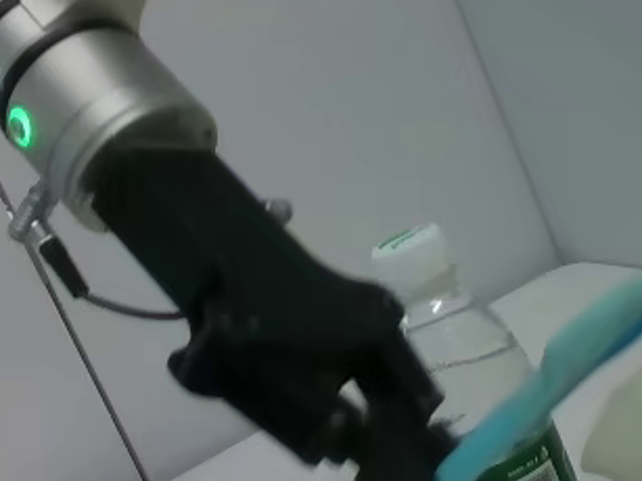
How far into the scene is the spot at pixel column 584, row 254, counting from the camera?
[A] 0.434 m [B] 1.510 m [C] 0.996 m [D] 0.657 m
C
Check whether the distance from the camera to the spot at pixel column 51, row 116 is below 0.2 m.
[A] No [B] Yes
A
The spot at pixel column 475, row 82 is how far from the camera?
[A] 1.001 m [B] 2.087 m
A
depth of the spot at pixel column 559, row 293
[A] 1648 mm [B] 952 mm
B
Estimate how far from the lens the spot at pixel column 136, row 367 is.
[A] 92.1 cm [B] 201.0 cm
A
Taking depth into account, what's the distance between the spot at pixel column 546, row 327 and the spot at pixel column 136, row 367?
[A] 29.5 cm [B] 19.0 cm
A
